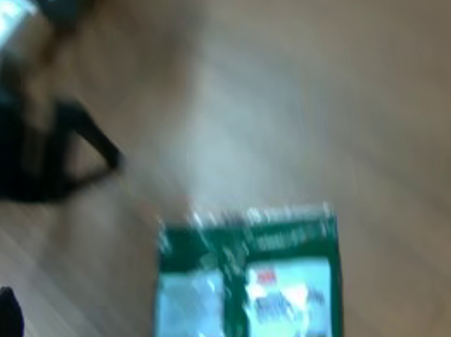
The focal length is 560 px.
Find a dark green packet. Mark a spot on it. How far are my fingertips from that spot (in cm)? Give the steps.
Where the fingertips would meet: pixel (290, 323), depth ≈ 9.5 cm
Dark green packet: pixel (249, 289), depth ≈ 41.6 cm
Ahead = object depth - fingertip depth = 41.6 - 9.5 = 32.1 cm
Right of the fingertips ≈ -3.1 cm
Down from the fingertips ≈ 9.3 cm
Straight-line distance = √(ahead² + right² + down²) = √(32.1² + (-3.1)² + 9.3²) = 33.6 cm
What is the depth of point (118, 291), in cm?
43.8
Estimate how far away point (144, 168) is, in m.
0.49
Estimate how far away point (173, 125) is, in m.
0.51
